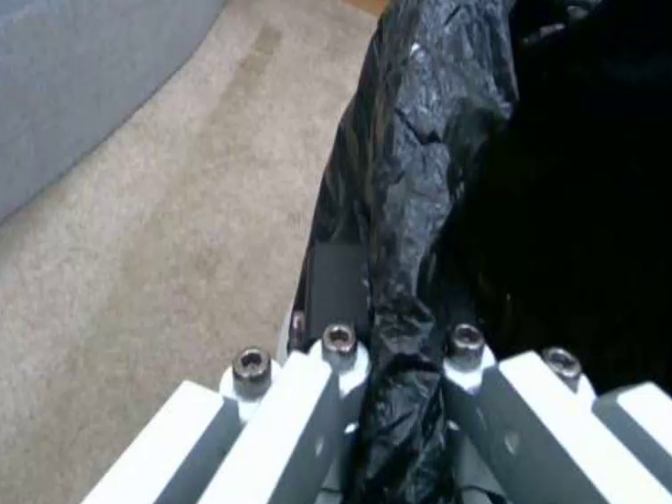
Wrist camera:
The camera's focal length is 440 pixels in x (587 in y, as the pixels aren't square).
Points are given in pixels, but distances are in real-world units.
(1) Length of the straight line joining pixel column 66, row 384 and pixel column 104, row 301? A rough figure will do. Reply in plain English.
Solution: The segment joining pixel column 66, row 384 and pixel column 104, row 301 has a length of 8 centimetres.
(2) Depth-wise, which is further back, pixel column 104, row 301 or pixel column 237, row 91? Reply in plain English.
Solution: Between pixel column 104, row 301 and pixel column 237, row 91, the greater distance from the camera belongs to pixel column 237, row 91.
(3) Tell me if pixel column 260, row 179 is farther away than pixel column 103, row 320.
Solution: Yes.
